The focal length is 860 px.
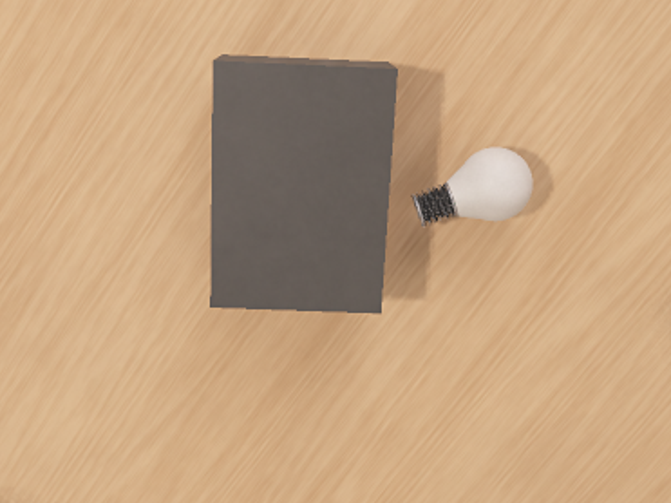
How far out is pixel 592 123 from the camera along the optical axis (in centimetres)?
33.3

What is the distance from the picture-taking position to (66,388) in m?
0.357

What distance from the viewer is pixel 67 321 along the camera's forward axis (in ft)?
1.143

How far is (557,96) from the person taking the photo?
1.082ft

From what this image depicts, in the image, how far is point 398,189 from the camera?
33.8 cm

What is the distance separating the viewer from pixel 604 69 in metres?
0.328

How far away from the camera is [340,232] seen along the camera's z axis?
0.306 metres

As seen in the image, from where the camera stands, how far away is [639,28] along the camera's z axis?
324 mm
